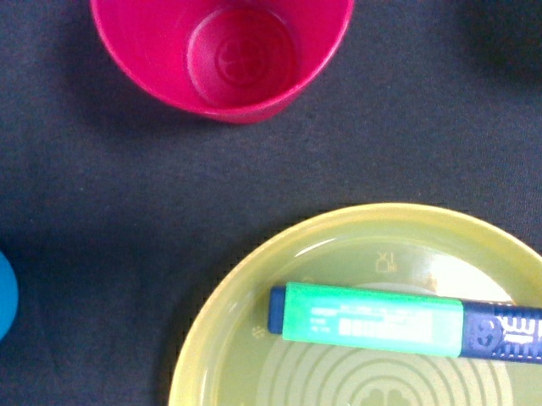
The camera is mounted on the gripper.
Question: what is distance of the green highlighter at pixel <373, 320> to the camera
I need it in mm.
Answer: 217 millimetres.

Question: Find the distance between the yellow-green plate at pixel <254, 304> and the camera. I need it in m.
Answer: 0.231 metres.

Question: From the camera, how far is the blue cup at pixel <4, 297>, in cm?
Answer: 21.7 centimetres.

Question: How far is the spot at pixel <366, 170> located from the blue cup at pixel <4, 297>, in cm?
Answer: 16.5 centimetres.

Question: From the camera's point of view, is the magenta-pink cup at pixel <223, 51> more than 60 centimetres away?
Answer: No.

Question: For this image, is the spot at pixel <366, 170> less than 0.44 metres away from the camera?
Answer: Yes.

